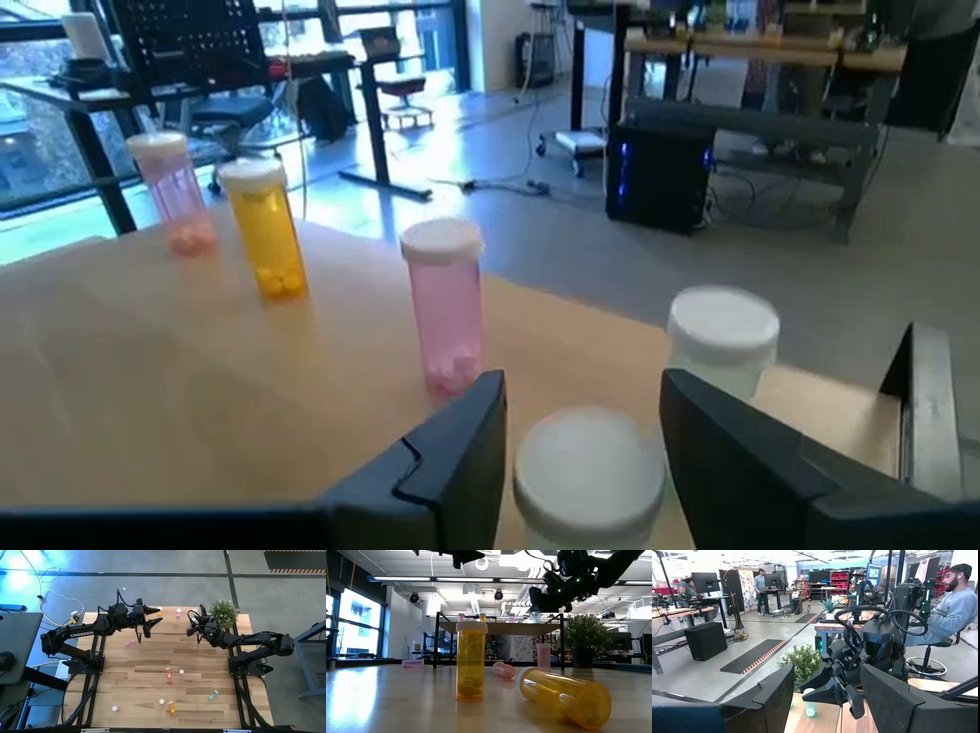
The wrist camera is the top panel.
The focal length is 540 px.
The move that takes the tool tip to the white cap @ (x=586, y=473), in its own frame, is 0.3 centimetres left, 0.2 centimetres down and 2.3 centimetres back.
